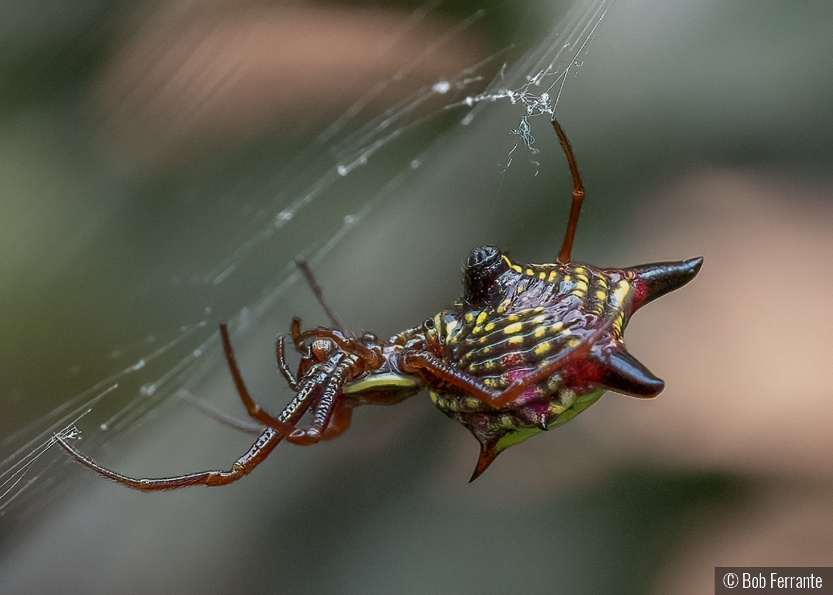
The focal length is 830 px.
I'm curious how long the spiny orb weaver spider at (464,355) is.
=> Best guess, 1.5 centimeters.
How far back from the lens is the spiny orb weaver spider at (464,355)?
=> Close to 1.9 centimeters.
